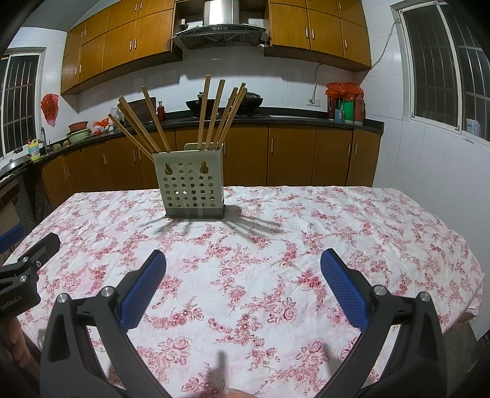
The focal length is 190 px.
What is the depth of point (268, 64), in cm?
159.1
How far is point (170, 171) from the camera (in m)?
0.337
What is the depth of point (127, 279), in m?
0.074
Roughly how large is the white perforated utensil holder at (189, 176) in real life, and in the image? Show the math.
True size ~ 15.3 cm
Edges: (187, 144), (190, 218)
Size in pixels = sqrt((190 - 187)**2 + (218 - 144)**2) = 74 px
